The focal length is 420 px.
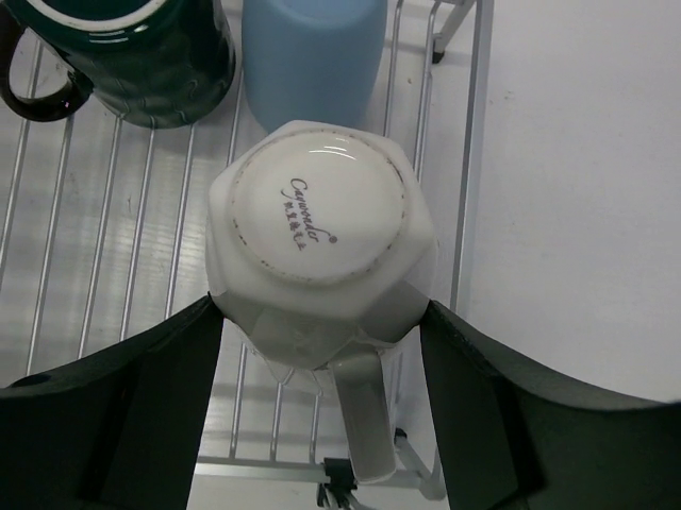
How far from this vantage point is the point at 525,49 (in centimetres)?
33.6

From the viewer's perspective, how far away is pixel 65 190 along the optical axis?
11.14 inches

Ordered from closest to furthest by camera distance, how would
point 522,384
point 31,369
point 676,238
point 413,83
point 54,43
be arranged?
point 522,384 → point 54,43 → point 31,369 → point 413,83 → point 676,238

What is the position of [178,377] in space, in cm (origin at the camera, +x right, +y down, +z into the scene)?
(-4.2, 3.1, 10.7)

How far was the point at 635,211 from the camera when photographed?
1.123 ft

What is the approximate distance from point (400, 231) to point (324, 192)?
0.02 m

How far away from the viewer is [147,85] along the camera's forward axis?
20.0 cm

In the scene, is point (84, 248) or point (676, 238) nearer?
point (84, 248)

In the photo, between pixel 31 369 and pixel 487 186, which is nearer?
pixel 31 369

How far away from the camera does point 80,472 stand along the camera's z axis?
6.9 centimetres

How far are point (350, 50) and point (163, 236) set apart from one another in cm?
18.9

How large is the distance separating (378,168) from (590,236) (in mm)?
295

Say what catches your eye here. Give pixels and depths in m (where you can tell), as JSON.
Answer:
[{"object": "silver wire dish rack", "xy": [469, 159]}, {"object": "cream hexagonal ceramic mug", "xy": [319, 213], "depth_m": 0.109}]

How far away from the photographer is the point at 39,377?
3.02 inches

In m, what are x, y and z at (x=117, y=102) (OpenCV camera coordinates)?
(-0.116, -0.082, 0.217)

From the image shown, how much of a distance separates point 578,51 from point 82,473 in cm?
42.1

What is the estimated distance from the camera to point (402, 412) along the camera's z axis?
1.003 ft

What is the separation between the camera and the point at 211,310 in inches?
5.24
